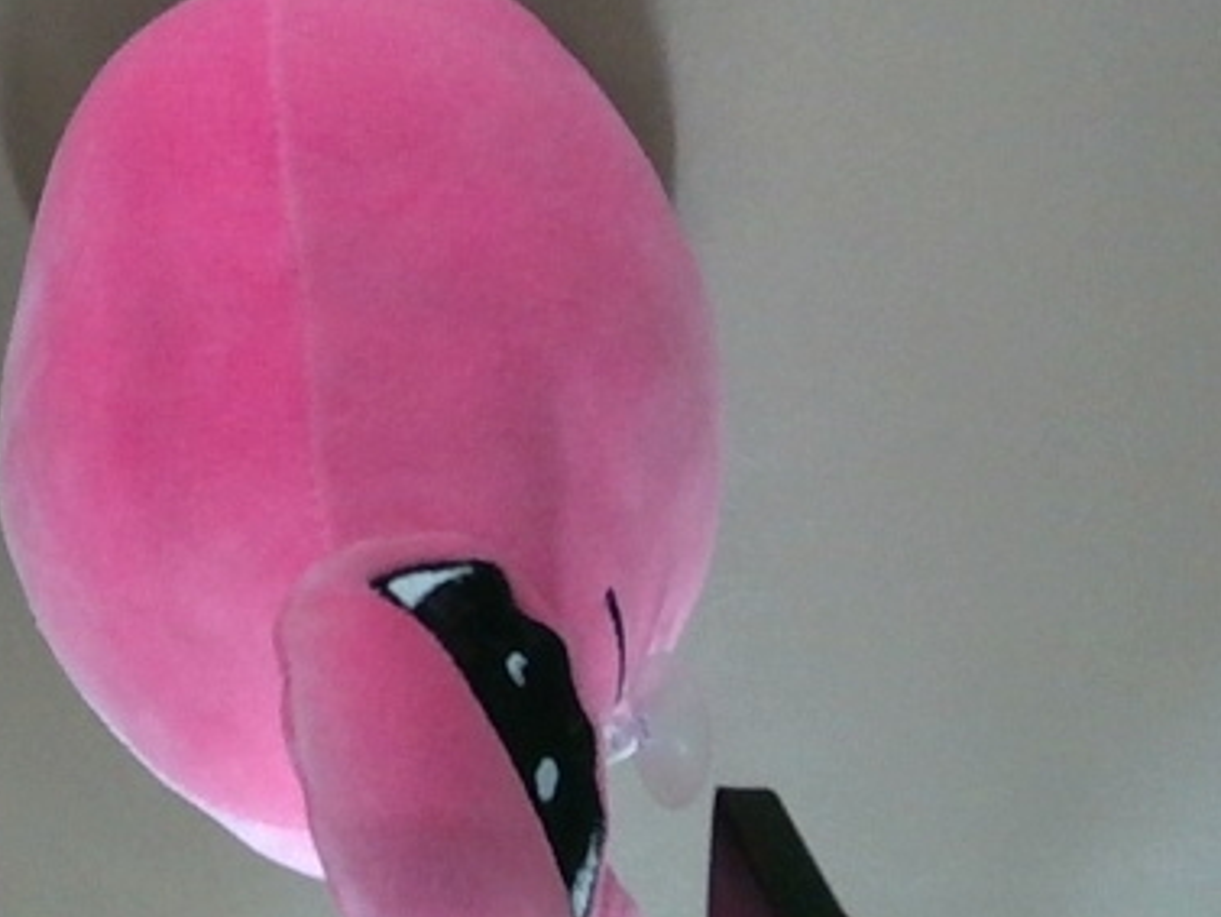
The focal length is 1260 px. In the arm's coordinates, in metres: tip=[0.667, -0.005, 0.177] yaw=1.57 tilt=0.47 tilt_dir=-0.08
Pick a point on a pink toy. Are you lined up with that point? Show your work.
Pink toy: pixel (325, 345)
Where the gripper would land: (349, 864)
Error right in the picture ~ -0.004 m
Error up in the picture ~ 0.054 m
Picture right, in the arm's axes = (cos(yaw), sin(yaw)) = (cos(1.57), sin(1.57)) = (0.001, 1.000)
Picture up, in the arm's axes = (-sin(yaw), cos(yaw)) = (-1.000, 0.001)
Move = error right * picture right + error up * picture up = -0.004 * (0.001, 1.000) + 0.054 * (-1.000, 0.001) = (-0.054, -0.004) m
Goal = tip + move = (0.667, -0.005) + (-0.054, -0.004) = (0.613, -0.009) m
Length of the move = sqrt((-0.054)**2 + (-0.004)**2) = 0.054 m
Lined up (within 0.02 m)? 0.054 >= 0.02, so no
